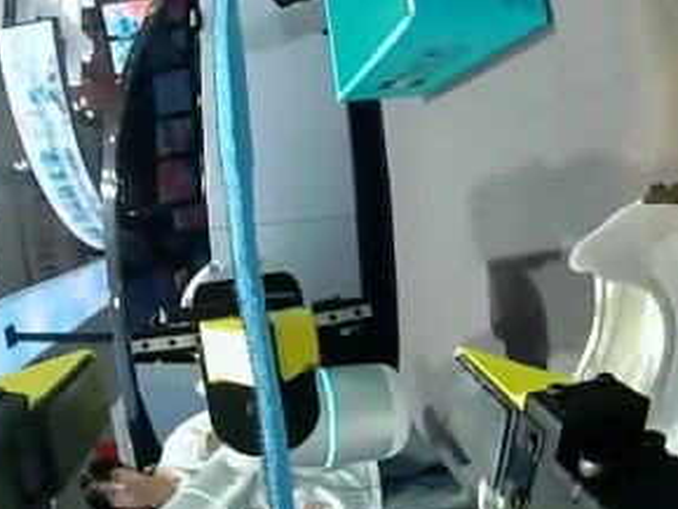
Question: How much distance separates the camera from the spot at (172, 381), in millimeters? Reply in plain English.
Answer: From where the picture was taken, the spot at (172, 381) is about 2692 millimeters away.

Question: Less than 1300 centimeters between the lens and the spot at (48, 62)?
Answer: yes

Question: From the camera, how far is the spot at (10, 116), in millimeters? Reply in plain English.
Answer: From the viewpoint of this photo, the spot at (10, 116) is 5807 millimeters away.

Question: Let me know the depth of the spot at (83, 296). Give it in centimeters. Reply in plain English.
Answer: Seen from the camera, the spot at (83, 296) lies at a depth of 671.7 centimeters.

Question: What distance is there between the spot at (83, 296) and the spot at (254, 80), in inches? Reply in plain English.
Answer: Measured point to point, the spot at (83, 296) and the spot at (254, 80) are 220.9 inches apart.

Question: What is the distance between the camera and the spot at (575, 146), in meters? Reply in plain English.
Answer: The spot at (575, 146) is at a depth of 0.403 meters.

